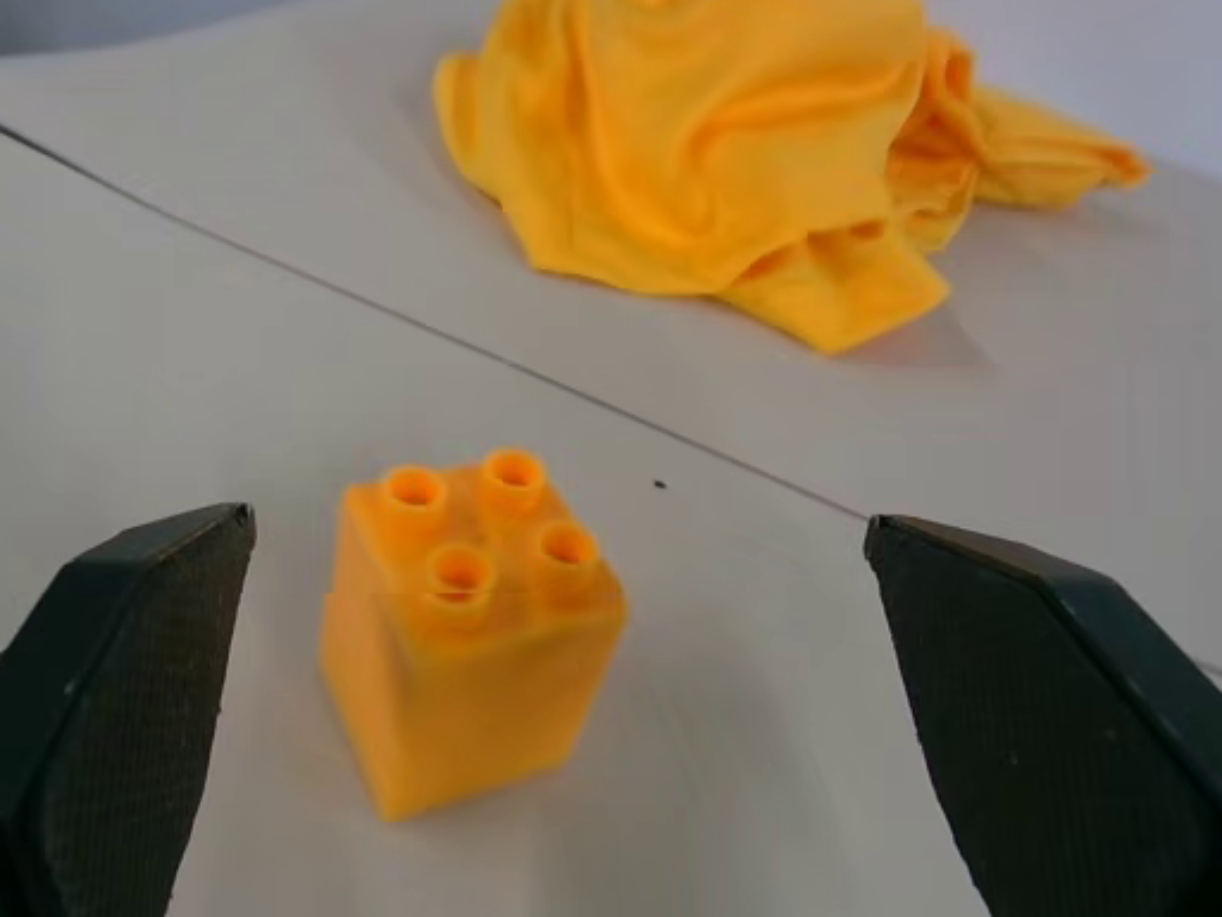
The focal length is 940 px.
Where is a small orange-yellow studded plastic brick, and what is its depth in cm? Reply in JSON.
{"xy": [472, 620], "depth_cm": 12.5}
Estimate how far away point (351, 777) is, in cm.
14.4
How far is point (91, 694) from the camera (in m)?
0.06
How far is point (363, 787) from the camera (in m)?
0.14
